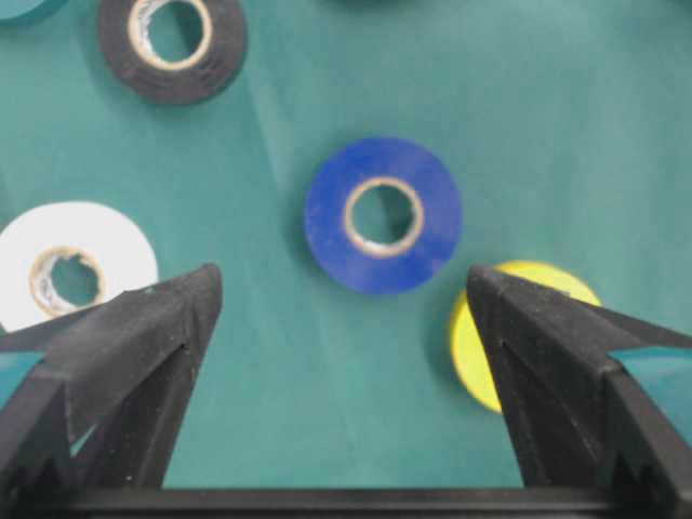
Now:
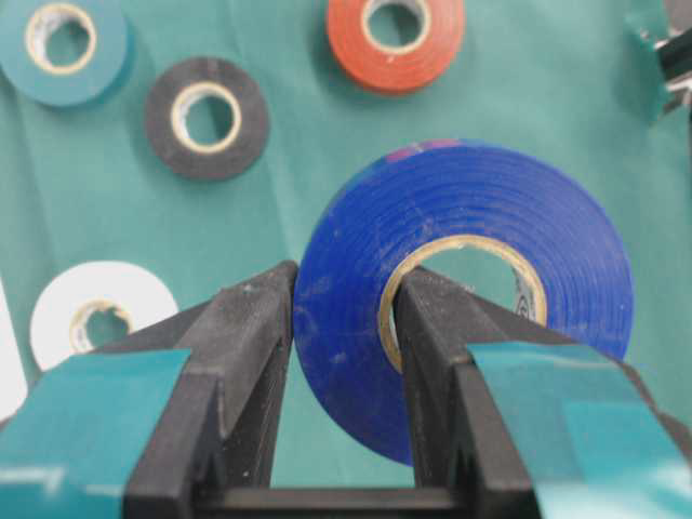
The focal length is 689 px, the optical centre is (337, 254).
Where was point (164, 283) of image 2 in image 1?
[136, 224]
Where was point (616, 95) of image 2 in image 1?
out of view
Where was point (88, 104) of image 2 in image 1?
[30, 15]
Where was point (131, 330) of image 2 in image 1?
[100, 279]
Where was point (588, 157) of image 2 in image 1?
[626, 62]
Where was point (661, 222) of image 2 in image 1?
out of view
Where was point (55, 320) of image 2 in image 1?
[13, 271]
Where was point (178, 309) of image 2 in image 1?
[154, 253]
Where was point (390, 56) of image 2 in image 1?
out of view
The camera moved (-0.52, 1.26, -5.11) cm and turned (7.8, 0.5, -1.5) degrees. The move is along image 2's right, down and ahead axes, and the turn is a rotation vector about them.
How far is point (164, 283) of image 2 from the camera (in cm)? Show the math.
Same point in image 1: (136, 224)
Lens distortion: small
Without the rotation = (136, 224) rotated by (-7.8, -0.5, 1.5) degrees = (128, 313)
Shift in x = 128 - 164 = -36 px
Pixels from centre = 128 - 337 = -209 px
Depth = (focal length * move right - pixels from centre * move ahead) / shift = (689 * (-0.52) - (-209) * (-5.11)) / (-36) = (-358.28 - 1067.99) / (-36) = -1426.27 / (-36) = 39.6 cm
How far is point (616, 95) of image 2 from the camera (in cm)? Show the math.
Same point in image 1: out of view, so can't triangulate
Estimated depth ~ 39.6 cm
